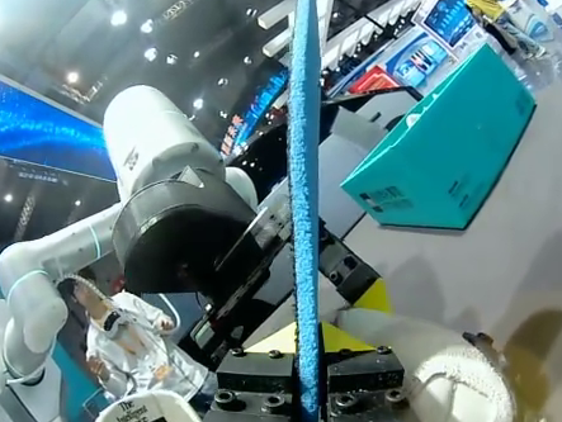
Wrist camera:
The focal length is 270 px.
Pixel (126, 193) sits 21.1 cm from the camera.
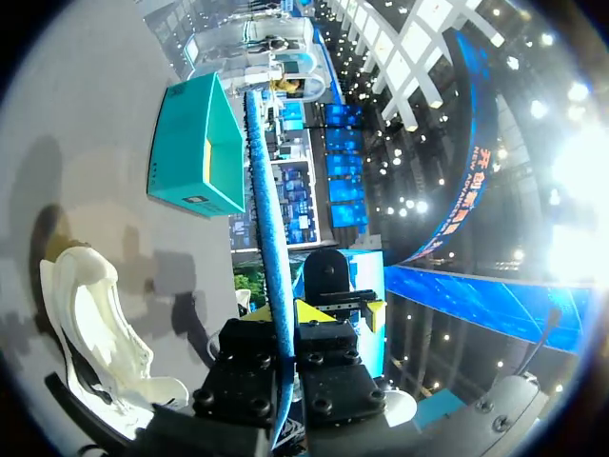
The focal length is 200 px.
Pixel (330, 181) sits 671.0 cm from the camera.
